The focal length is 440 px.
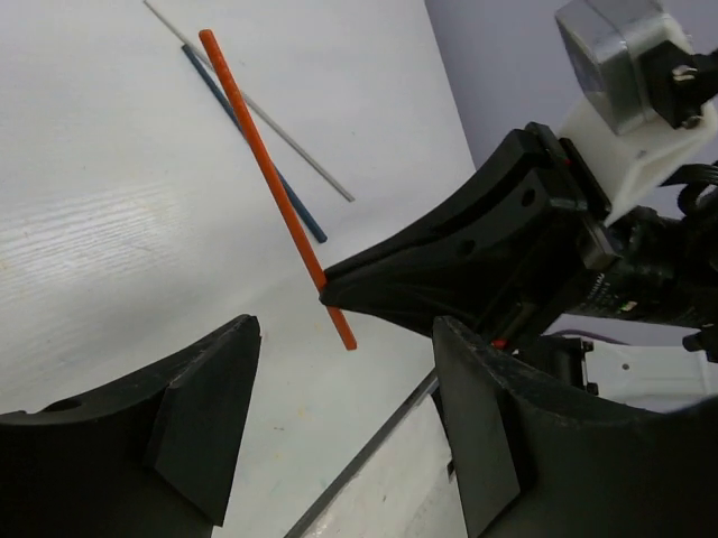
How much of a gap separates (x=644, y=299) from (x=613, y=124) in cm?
9.1

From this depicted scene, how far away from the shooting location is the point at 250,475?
0.301 m

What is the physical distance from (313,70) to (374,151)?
108mm

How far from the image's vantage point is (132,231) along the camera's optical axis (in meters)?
0.268

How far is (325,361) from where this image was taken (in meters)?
0.377

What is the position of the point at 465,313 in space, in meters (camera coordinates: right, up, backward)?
(0.051, -0.019, -0.216)

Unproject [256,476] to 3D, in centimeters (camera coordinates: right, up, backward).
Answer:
(-7.4, -14.0, -30.4)

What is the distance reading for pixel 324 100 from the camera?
439 mm

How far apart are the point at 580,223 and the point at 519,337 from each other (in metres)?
0.067

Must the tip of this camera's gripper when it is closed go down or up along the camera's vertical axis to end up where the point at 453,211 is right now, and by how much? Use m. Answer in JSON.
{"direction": "up", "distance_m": 0.046}

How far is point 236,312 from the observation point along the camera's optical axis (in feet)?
1.035

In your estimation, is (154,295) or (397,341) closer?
(154,295)

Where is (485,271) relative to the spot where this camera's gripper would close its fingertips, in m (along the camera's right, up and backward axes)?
(0.060, 0.018, -0.044)

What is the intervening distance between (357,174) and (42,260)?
30.0cm

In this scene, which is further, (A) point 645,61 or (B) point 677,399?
(B) point 677,399

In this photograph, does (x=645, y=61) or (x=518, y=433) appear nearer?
(x=518, y=433)

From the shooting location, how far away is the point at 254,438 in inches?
12.12

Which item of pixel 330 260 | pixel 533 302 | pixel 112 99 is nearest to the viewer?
pixel 533 302

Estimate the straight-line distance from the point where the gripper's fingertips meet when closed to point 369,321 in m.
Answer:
0.284

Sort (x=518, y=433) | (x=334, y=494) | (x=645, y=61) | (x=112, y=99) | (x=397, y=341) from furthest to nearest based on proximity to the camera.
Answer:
(x=397, y=341)
(x=334, y=494)
(x=112, y=99)
(x=645, y=61)
(x=518, y=433)

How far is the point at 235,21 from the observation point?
363 mm

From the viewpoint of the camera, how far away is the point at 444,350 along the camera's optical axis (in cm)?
12.8

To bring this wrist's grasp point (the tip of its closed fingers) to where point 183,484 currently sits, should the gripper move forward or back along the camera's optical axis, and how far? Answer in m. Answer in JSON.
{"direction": "back", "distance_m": 0.063}

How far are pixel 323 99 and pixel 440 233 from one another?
0.290 m

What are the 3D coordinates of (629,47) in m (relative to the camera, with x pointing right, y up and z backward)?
(0.084, 0.071, -0.136)

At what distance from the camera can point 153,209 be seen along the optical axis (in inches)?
11.04

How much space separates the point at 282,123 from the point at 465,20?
1.594 feet
